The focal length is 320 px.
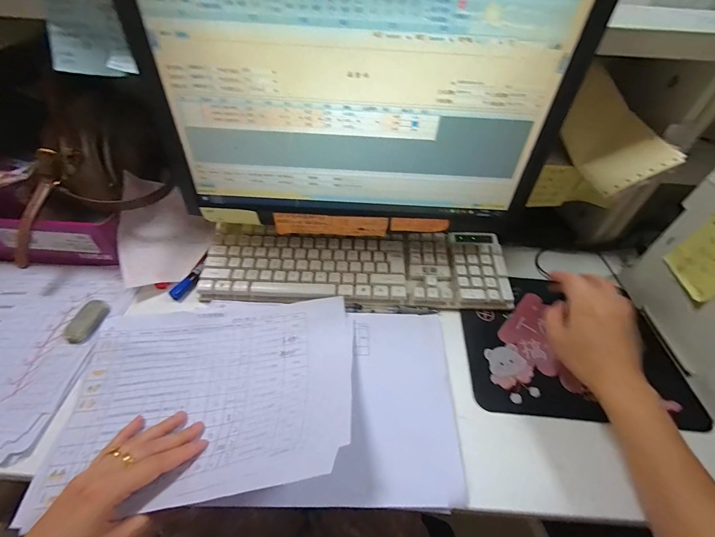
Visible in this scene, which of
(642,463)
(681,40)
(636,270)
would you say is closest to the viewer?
(642,463)

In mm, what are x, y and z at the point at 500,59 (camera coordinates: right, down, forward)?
(137, -202, 304)

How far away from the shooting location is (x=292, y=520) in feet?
1.543

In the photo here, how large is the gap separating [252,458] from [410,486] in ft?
0.476

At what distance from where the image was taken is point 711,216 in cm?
35.9

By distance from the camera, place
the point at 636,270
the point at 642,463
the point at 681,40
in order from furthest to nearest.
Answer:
the point at 636,270 → the point at 681,40 → the point at 642,463

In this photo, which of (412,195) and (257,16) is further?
(412,195)

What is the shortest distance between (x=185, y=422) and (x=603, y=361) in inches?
16.57

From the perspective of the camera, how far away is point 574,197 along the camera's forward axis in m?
0.486

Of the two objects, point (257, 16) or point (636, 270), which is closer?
point (257, 16)

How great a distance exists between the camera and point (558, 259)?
20.00 inches

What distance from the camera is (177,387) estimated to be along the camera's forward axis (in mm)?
349

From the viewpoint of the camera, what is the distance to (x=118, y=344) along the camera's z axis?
374 mm

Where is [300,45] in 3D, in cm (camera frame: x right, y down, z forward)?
(-5.6, -21.6, 30.6)

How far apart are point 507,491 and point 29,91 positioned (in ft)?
2.930

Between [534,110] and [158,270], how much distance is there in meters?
0.508

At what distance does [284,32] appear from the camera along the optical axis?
0.298 m

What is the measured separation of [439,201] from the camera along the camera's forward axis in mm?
419

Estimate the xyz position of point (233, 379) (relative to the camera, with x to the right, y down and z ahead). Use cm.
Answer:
(-14.1, 12.6, 35.9)

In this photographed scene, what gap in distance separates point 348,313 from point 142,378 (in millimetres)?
247

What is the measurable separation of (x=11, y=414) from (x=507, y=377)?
20.87 inches

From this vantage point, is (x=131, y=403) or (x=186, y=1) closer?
(x=186, y=1)

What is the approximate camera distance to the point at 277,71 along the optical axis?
0.321 meters
